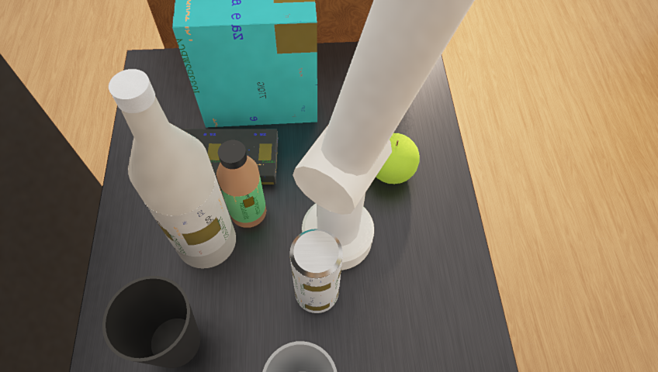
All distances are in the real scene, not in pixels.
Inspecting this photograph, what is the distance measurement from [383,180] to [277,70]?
0.20m

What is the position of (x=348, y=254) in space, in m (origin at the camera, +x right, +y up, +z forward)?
(0.024, -0.083, 0.599)

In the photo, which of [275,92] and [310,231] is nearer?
[310,231]

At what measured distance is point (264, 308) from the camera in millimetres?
601

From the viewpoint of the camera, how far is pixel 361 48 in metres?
0.32

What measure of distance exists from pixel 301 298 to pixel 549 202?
113.0 centimetres

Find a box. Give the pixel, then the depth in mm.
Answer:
(250, 60), 618 mm

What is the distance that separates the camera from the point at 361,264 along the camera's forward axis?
630 millimetres

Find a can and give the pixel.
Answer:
[316, 269]

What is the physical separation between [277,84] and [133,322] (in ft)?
1.11

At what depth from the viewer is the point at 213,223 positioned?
1.789 feet

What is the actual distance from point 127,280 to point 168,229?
0.453 ft

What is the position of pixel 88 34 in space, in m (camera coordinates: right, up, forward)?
(-0.855, 0.538, 1.768)

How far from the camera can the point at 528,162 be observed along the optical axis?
5.027ft

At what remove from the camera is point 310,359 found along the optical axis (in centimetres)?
52.3

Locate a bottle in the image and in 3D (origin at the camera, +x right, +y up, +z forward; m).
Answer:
(174, 176), at (-0.140, 0.009, 0.451)

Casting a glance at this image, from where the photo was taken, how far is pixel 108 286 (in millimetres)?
611

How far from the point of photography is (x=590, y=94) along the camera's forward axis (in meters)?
1.67

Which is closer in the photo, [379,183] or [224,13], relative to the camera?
[224,13]
